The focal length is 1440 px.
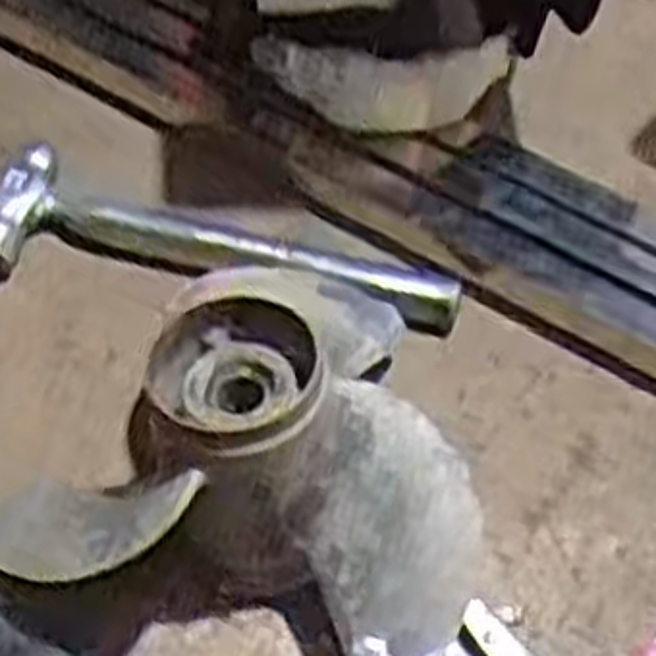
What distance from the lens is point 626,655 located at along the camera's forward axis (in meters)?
0.675

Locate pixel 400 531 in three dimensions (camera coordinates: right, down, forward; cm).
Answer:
(3.2, 9.0, 63.2)

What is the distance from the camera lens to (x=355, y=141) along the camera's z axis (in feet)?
2.612

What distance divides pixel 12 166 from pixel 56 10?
102 mm

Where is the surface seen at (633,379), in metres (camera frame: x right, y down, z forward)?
(0.162, 0.027, 0.756)

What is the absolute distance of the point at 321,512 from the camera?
0.636 metres

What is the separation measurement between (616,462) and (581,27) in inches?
9.32

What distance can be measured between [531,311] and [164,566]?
0.777 ft

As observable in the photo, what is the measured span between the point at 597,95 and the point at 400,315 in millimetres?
175

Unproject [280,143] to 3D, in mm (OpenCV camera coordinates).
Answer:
(-26, -101, 804)

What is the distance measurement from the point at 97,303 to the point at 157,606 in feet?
0.549

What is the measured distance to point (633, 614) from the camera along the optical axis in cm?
68.9

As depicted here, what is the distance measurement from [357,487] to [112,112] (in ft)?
1.031

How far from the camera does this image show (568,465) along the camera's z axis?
73.0 centimetres

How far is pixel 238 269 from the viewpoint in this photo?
734 millimetres

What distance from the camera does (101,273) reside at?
0.771m

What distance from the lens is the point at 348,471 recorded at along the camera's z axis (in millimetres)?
629

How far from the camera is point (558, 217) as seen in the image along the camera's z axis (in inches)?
30.24
